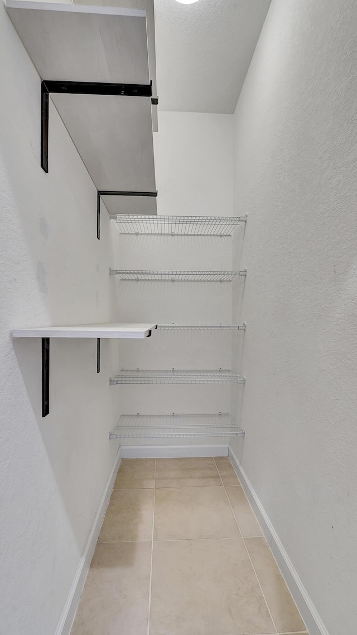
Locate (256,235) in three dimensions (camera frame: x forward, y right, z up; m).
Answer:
(1.68, 0.46, 0.48)

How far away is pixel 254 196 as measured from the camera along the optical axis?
1.70m

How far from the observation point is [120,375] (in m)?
2.12

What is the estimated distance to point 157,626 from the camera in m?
1.06

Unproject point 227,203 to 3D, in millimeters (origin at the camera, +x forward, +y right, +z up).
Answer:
(2229, 380, 887)

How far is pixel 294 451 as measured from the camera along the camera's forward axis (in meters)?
1.16

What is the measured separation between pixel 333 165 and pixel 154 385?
182 cm

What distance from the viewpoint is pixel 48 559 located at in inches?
33.7

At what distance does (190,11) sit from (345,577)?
2485mm

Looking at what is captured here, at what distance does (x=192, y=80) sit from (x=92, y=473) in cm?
245

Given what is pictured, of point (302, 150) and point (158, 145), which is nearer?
point (302, 150)

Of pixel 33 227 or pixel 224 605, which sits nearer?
pixel 33 227

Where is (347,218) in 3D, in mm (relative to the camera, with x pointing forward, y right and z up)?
(844, 497, 292)

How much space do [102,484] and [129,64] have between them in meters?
1.85

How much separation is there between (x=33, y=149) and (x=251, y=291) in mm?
1316

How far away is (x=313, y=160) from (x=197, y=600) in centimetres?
176

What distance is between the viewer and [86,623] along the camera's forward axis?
106cm

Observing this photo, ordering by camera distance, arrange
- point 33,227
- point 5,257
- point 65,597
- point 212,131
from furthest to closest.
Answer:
point 212,131
point 65,597
point 33,227
point 5,257

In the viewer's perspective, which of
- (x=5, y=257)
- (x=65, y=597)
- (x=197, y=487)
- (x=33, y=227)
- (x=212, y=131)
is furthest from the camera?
(x=212, y=131)

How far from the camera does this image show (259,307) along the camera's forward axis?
1.62m

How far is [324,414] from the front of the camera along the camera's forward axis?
96 centimetres

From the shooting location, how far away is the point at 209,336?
7.41ft

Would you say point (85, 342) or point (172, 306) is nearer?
point (85, 342)
